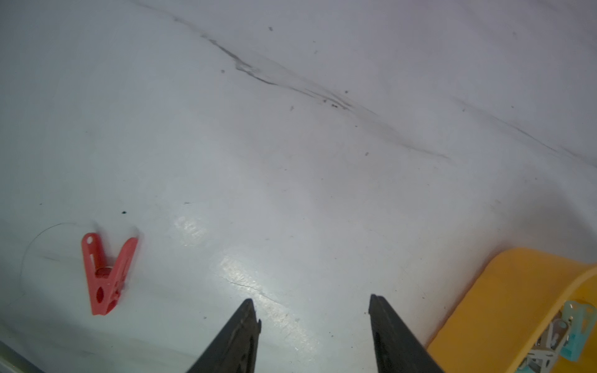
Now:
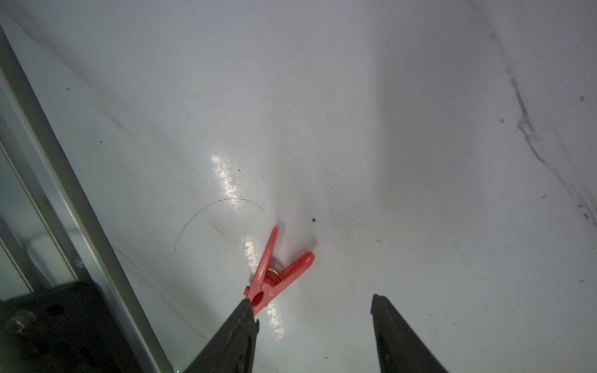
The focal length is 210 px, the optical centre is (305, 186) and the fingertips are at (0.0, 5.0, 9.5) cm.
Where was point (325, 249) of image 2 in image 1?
[146, 230]
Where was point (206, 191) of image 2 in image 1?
[24, 232]
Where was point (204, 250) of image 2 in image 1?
[47, 280]
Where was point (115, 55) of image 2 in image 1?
out of view
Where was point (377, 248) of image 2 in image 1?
[189, 208]
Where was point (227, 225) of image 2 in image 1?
[56, 251]
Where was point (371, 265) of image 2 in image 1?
[191, 223]
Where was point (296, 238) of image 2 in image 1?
[118, 233]
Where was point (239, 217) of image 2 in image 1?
[62, 240]
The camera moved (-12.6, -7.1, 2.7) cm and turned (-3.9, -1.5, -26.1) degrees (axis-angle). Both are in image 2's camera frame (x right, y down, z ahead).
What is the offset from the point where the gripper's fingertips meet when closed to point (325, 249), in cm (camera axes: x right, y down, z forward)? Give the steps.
In image 1: (146, 230)
Lens distortion: small
With the camera's turn undone = (146, 230) rotated by (3.9, 1.5, 26.1) degrees = (154, 144)
Parallax in x = 154 - 325 = -171 px
Pixels from centre = 154 - 305 = -151 px
Depth = (focal length * move right - pixels from centre * move ahead) / parallax = (210 * (-12.6) - (-151) * 2.7) / (-171) = (-2646 - (-407.7)) / (-171) = -2238.3 / (-171) = 13.1 cm
Right of the camera ≈ 1.2 cm
Down from the camera ≈ 3.7 cm
From the fingertips = (right, down, depth) - fingertips = (1.2, 3.7, 13.1) - (0.0, 5.0, 9.5) = (1.2, -1.3, 3.6) cm
Between the fingers? no
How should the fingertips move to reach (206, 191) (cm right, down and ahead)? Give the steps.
In image 1: (24, 232)
Lens distortion: small
With the camera's turn undone = (24, 232) rotated by (3.9, 1.5, 26.1) degrees = (48, 93)
Parallax in x = 48 - 206 = -158 px
Pixels from centre = 48 - 305 = -257 px
Depth = (focal length * move right - pixels from centre * move ahead) / parallax = (210 * (-12.6) - (-257) * 2.7) / (-158) = (-2646 - (-693.9)) / (-158) = -1952.1 / (-158) = 12.4 cm
Right of the camera = (x - centre x) * depth / focal length = (206 - 305) * 12.4 / 210 = -5.8 cm
Down from the camera = (y - centre y) * depth / focal length = (191 - 186) * 12.4 / 210 = 0.3 cm
From the fingertips = (right, down, depth) - fingertips = (-5.8, 0.3, 12.4) - (0.0, 5.0, 9.5) = (-5.8, -4.7, 2.9) cm
Between the fingers? no
